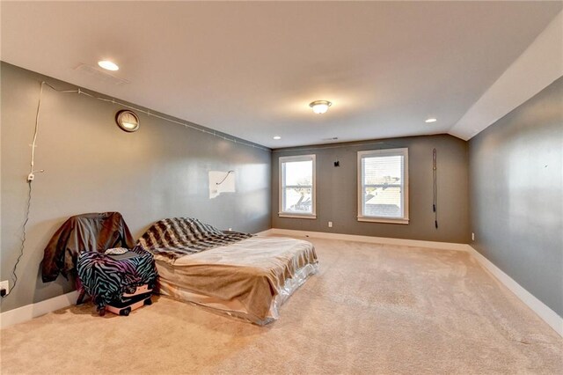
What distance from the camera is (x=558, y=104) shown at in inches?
84.7

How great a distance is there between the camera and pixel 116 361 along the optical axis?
1735 millimetres

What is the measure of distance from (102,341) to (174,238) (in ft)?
5.35

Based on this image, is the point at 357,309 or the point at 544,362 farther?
the point at 357,309

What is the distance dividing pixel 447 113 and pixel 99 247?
4.91 m

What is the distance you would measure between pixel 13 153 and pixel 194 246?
2.00 metres

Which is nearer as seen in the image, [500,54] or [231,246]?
[500,54]

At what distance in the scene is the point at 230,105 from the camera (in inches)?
131

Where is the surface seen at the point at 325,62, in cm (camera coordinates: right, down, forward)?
(40, -114, 223)

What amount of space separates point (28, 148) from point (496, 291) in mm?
5271

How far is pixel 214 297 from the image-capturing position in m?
2.52

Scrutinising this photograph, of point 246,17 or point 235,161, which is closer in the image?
point 246,17

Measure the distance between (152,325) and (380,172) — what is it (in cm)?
504

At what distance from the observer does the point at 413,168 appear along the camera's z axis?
206 inches

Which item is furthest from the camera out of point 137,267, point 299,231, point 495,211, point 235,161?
point 299,231

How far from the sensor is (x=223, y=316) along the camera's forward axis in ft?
7.84

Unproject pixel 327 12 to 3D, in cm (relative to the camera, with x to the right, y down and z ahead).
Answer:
(30, -114, 160)

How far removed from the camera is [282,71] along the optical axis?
2.39 meters

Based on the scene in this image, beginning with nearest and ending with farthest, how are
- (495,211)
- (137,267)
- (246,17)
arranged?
(246,17) → (137,267) → (495,211)

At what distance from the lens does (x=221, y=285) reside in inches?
97.7

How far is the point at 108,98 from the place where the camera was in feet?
9.92

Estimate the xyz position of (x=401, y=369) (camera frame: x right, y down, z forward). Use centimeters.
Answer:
(82, 124, 167)

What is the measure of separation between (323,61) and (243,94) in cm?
113
